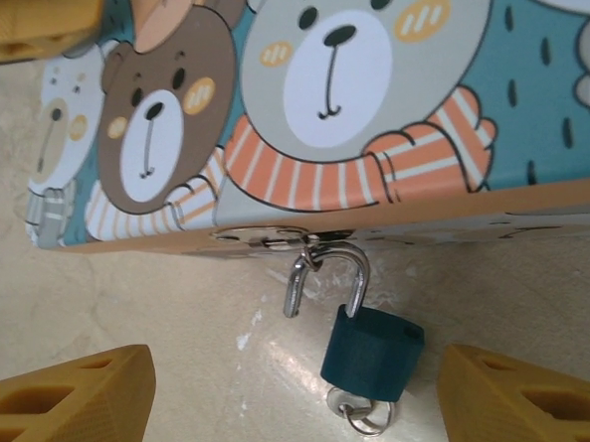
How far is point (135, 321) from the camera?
199 millimetres

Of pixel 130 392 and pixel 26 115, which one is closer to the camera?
pixel 130 392

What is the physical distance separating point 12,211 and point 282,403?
290 mm

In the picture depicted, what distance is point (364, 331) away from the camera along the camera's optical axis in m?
0.10

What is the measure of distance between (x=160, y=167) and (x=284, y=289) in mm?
80

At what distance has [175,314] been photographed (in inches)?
7.22

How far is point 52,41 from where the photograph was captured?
0.336 ft

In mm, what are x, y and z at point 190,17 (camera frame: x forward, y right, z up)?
(88, -24, 46)

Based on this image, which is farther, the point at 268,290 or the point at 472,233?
the point at 268,290

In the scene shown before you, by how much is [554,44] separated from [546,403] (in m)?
0.06

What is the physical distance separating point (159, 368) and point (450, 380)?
0.14 m

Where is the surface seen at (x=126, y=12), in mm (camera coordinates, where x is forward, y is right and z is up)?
(105, -45, 56)

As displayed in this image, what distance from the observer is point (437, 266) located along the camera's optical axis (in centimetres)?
11.9

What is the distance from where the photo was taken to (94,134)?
0.10 m

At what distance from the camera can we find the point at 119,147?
0.313 ft

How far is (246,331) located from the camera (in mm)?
158

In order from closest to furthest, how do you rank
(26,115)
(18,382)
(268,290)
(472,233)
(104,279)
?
(18,382), (472,233), (268,290), (104,279), (26,115)

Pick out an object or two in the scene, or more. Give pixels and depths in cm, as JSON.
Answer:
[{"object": "key", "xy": [361, 410], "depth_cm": 12.4}, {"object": "padlock", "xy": [371, 350], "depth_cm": 10.0}, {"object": "orange tin box", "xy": [375, 104], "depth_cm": 5.8}]
